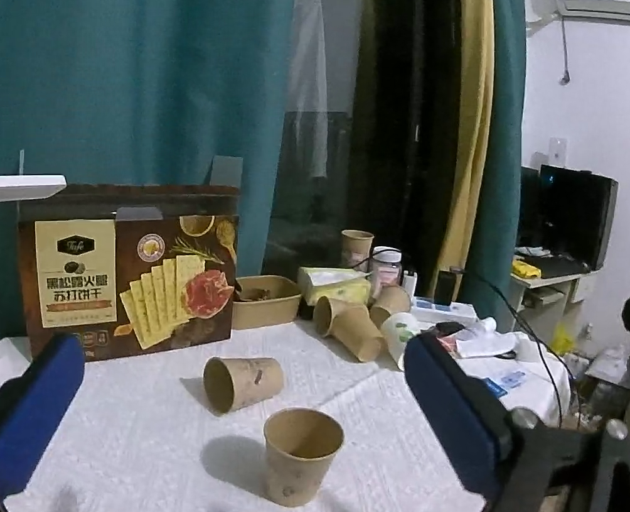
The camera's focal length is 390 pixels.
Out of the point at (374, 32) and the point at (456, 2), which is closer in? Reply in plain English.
The point at (456, 2).

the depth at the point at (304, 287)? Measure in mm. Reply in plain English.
About 742 mm.

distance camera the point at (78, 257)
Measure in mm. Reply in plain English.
It's about 430 mm away.

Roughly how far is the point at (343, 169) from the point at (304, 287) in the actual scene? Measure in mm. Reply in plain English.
Best guess: 873 mm.

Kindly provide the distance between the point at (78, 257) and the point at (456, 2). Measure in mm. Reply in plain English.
Approximately 1444 mm.

